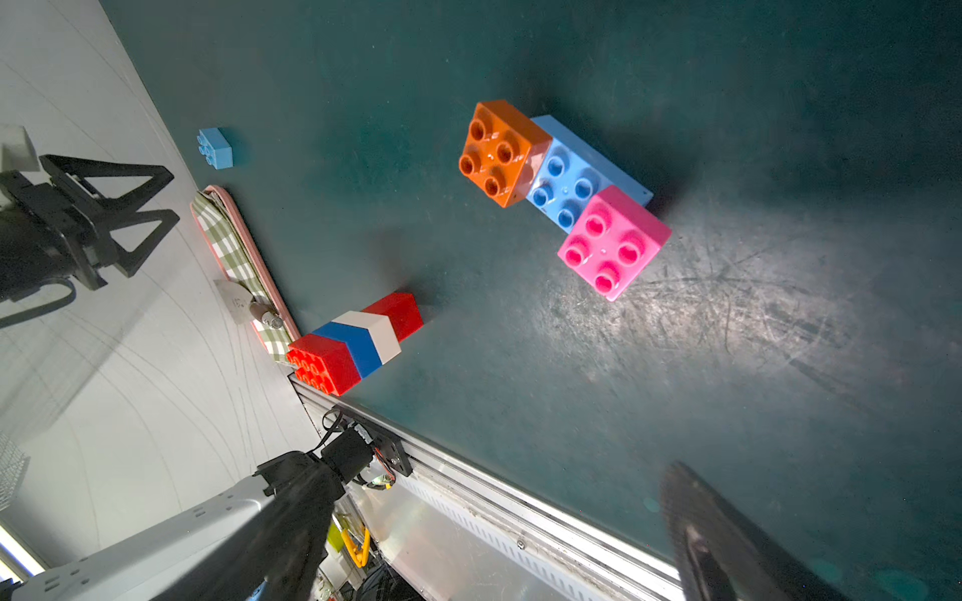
> An arrow drawn on the photo from the light blue brick seen at (215, 148) to the pink square brick seen at (619, 236) points which way horizontally, left or right?
(1) right
(2) left
(1) right
> Which side edge of the frame is the light blue brick seen at (215, 148) farthest from: right or left?
(1) right
(2) left
(1) right
> If you set aside whichever of the light blue brick seen at (215, 148) and the orange square brick seen at (505, 146) is farther from the camera, is the light blue brick seen at (215, 148) what remains?
(1) no
(2) yes
(1) no
